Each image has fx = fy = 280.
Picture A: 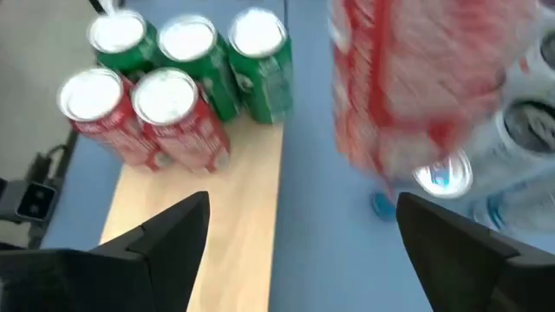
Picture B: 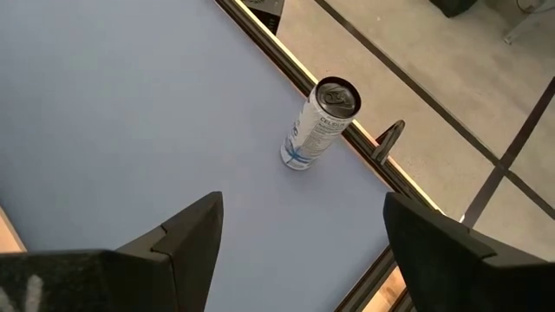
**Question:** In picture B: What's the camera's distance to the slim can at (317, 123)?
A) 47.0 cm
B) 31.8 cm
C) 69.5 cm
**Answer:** B

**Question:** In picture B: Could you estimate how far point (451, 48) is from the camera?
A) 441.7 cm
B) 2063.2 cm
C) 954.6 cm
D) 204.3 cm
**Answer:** D

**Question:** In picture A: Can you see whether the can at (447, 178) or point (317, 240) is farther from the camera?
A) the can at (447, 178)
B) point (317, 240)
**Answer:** B

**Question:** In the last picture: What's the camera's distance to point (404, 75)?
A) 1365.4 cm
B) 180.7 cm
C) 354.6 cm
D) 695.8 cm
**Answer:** B

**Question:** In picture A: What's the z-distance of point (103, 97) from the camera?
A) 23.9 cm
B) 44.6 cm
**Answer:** A

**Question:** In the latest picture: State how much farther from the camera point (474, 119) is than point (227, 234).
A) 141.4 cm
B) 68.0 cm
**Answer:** A

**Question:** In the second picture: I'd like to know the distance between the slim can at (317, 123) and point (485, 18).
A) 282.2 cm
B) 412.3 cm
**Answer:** A

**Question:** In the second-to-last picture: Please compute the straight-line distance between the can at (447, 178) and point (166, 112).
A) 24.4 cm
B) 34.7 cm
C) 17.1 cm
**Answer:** A

